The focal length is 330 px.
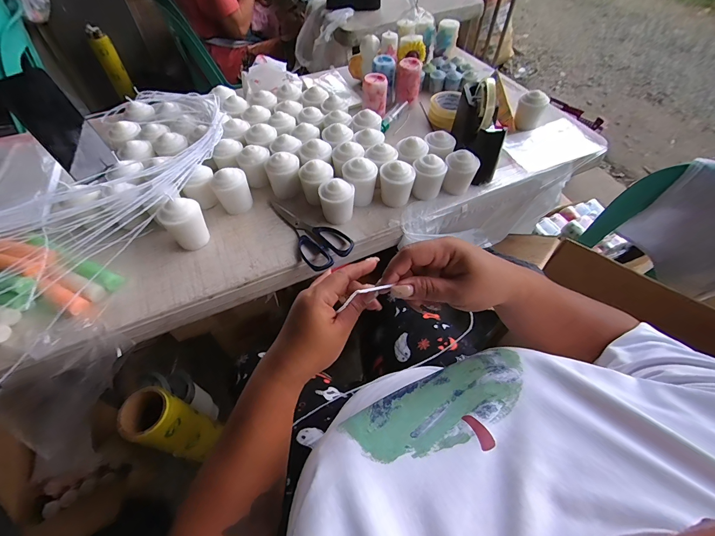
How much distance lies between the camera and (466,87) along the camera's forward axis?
0.637 m

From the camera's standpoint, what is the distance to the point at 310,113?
0.656 meters

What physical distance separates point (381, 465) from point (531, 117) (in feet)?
2.414

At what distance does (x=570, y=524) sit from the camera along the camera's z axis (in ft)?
0.565

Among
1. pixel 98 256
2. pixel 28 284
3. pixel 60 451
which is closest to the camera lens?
pixel 28 284

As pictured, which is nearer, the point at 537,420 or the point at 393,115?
the point at 537,420

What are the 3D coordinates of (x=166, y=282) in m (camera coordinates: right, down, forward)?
(-0.279, 0.022, 0.482)

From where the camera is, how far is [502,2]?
2.007 meters

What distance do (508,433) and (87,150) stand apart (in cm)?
71.8

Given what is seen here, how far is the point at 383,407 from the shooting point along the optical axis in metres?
0.280

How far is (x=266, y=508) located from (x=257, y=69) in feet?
2.662

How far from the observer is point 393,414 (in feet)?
0.877

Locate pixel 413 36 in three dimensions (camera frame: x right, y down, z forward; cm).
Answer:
(13.7, -56.1, 79.8)

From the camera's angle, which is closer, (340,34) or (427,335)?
(427,335)

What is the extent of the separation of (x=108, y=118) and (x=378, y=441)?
0.851m

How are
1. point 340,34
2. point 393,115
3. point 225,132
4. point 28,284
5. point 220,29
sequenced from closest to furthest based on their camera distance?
point 28,284 → point 225,132 → point 393,115 → point 340,34 → point 220,29

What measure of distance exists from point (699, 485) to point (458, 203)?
0.474m

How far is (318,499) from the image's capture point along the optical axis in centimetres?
21.6

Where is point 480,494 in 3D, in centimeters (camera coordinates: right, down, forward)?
(7.2, 13.4, 19.4)

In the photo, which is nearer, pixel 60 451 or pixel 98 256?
pixel 98 256

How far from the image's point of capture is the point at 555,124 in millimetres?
697

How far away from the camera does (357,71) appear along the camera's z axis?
2.786 ft

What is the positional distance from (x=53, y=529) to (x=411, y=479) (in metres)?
1.049
